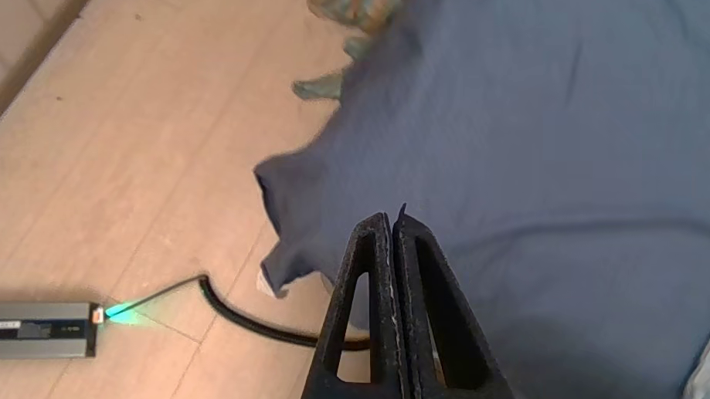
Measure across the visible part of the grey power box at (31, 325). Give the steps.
True size ≈ 11.3 cm
Edges: (31, 302), (31, 358)
Size in the image = 358 - 302 = 56 px
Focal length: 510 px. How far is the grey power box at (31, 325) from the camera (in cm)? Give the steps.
Depth = focal length · true size / size in the image = 510 · 11.3 / 56 = 102.9 cm
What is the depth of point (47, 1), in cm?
119.1
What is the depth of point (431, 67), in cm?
53.2
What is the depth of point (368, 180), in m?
0.517
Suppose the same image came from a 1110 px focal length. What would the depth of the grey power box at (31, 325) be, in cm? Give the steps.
Depth = focal length · true size / size in the image = 1110 · 11.3 / 56 = 224.0 cm
